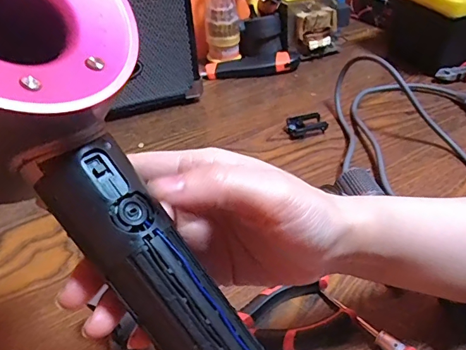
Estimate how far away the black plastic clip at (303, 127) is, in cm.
52.4
